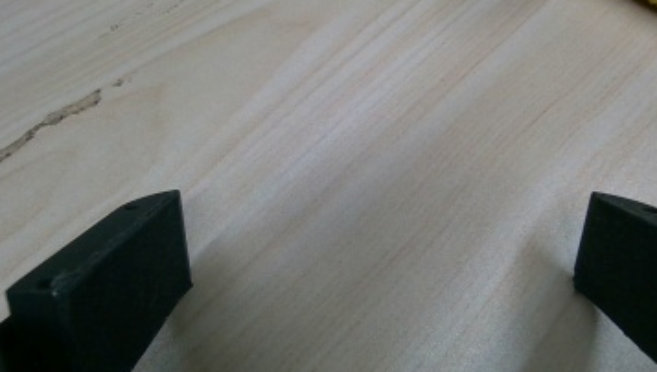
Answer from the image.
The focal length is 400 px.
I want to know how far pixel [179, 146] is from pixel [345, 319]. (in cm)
6.7 cm
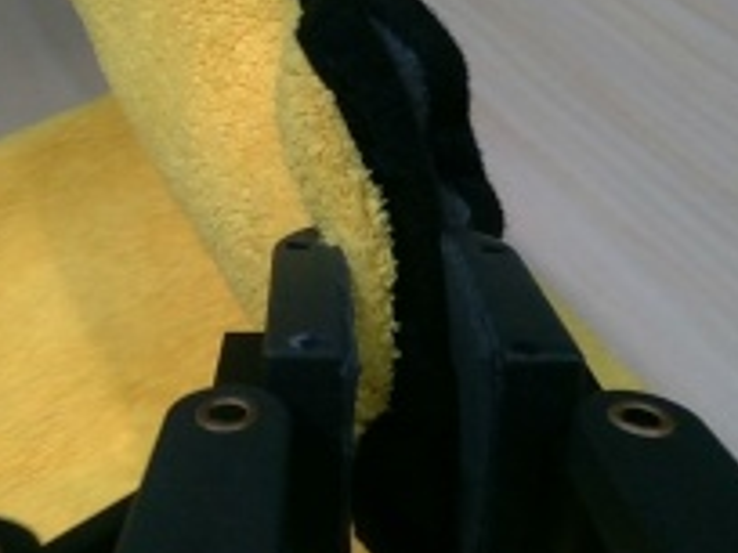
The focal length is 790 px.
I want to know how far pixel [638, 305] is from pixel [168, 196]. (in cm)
12.8 cm
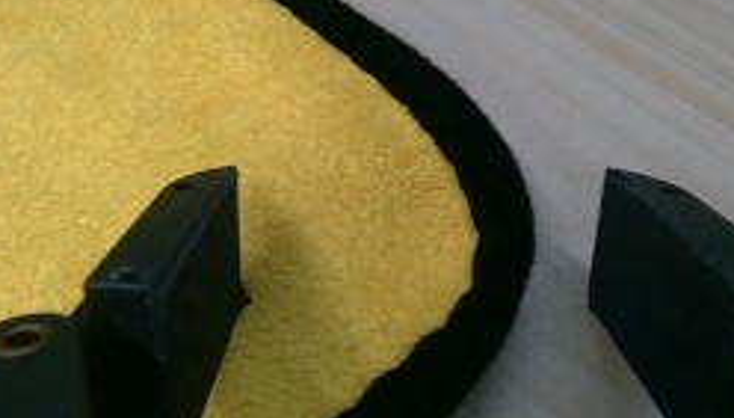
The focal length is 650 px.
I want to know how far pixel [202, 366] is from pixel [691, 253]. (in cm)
5.5 cm
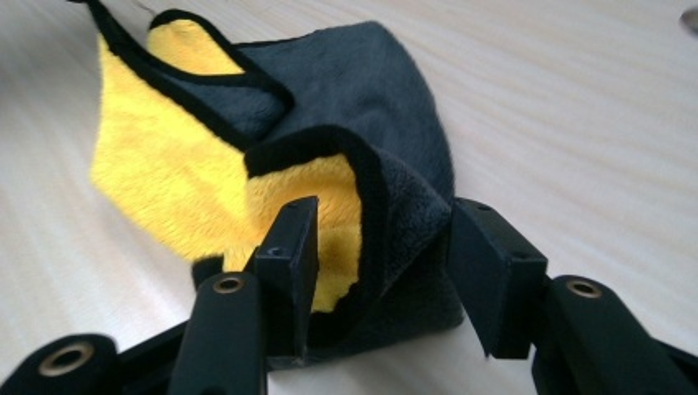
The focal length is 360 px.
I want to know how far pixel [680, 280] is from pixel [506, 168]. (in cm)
8.8 cm
